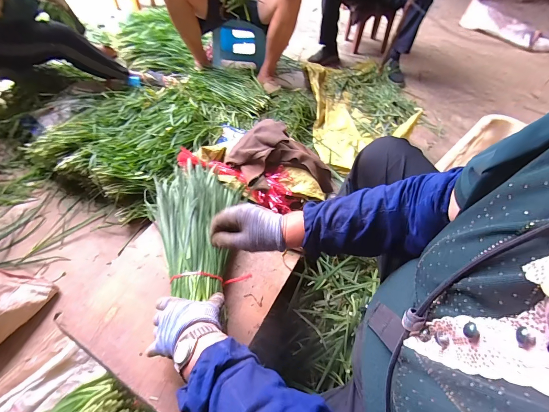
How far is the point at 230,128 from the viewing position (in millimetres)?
1260

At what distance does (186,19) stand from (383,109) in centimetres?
105.9

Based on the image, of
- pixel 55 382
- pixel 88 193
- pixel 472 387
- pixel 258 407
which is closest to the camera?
pixel 472 387

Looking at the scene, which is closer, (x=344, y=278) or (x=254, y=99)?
(x=344, y=278)

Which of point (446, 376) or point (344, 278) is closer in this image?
point (446, 376)

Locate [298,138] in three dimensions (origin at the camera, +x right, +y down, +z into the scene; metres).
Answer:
(0.109, -0.306, 1.248)

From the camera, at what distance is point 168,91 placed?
1.27 meters

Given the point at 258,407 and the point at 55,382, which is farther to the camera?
the point at 55,382

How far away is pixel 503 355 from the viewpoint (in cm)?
17.8

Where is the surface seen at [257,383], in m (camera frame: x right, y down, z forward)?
(-0.018, 0.188, 0.290)

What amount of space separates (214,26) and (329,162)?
0.97 meters

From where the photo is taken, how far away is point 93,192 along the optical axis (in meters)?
1.01

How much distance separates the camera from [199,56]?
1.46 metres

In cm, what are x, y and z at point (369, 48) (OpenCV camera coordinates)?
(69.4, -115.3, 200.7)

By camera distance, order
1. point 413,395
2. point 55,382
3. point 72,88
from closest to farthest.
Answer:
point 413,395 < point 55,382 < point 72,88

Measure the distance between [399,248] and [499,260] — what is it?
199 mm

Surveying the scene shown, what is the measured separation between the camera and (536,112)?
1.56 m

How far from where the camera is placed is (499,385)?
0.559 feet

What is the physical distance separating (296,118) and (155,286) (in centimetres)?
95.1

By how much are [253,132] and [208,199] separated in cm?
25.9

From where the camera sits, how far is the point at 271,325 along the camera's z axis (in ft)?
2.37

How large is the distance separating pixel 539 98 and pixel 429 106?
0.76 m

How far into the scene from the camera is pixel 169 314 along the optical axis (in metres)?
0.43
